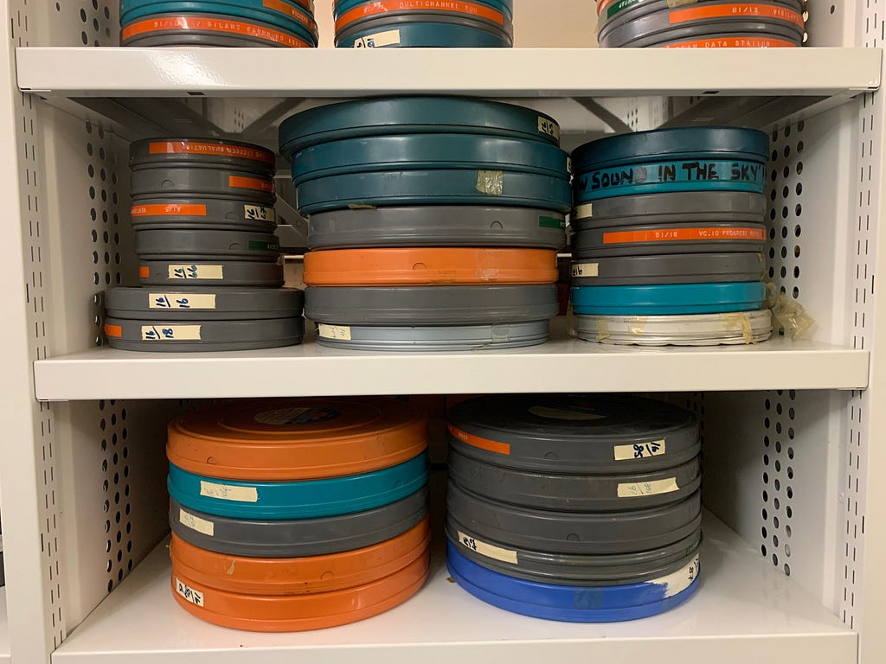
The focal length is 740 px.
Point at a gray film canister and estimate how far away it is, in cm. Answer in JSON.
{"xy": [297, 530], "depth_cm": 91.1}
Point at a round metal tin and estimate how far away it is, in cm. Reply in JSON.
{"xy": [414, 121], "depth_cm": 87.1}
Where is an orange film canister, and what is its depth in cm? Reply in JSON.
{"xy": [296, 437], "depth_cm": 93.6}
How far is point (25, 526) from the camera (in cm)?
86.5
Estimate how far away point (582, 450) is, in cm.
91.9
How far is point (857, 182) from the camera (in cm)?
89.9
